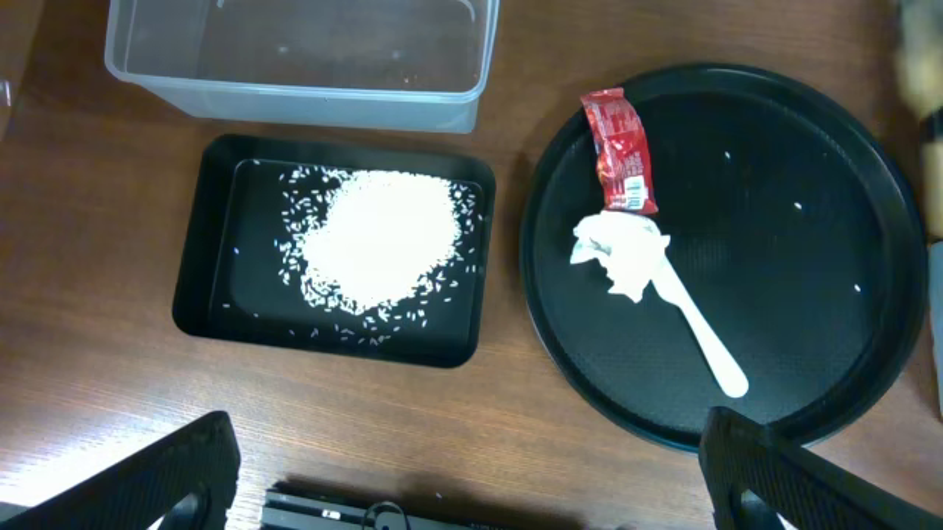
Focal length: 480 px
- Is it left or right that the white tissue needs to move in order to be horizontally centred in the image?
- left
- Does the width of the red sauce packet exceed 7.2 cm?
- no
